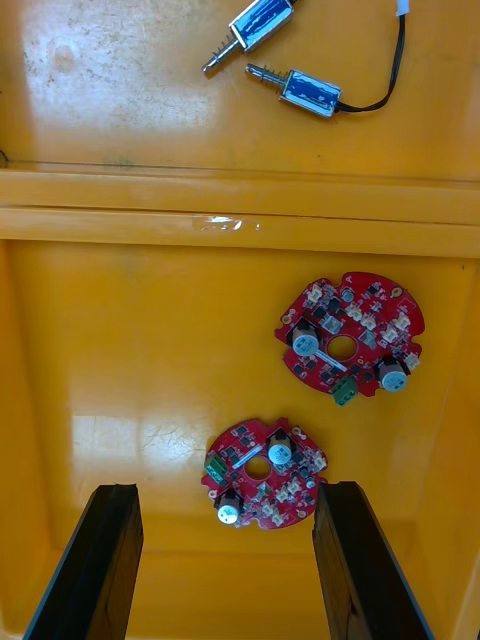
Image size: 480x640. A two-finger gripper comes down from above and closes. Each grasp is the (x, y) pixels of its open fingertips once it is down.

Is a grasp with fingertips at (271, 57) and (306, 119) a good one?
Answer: No

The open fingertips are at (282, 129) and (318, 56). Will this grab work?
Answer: Yes

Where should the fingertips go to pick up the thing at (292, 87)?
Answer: [[277, 123], [301, 53]]

